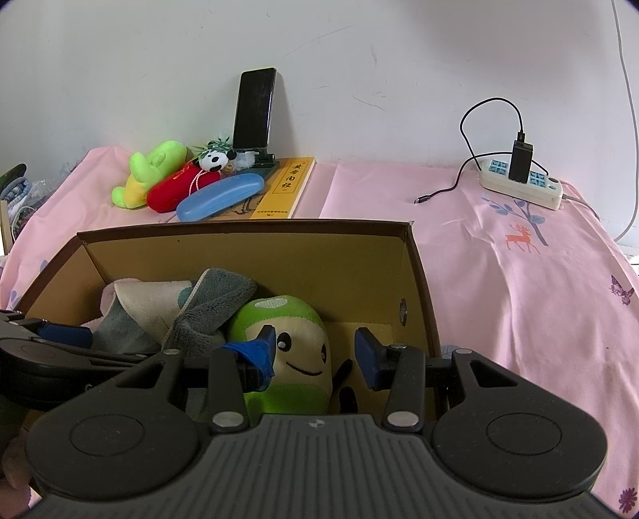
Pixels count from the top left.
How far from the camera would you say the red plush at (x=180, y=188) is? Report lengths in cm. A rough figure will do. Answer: 48 centimeters, roughly.
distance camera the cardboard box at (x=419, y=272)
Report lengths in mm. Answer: 160 millimeters.
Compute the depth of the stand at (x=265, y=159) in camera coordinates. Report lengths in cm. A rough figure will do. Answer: Approximately 55 centimeters.
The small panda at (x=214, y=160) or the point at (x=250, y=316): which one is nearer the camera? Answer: The point at (x=250, y=316), I think.
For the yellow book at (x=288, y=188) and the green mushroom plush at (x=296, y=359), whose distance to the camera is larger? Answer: I'd go with the yellow book.
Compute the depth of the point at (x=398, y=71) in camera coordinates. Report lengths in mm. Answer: Approximately 434 millimeters.
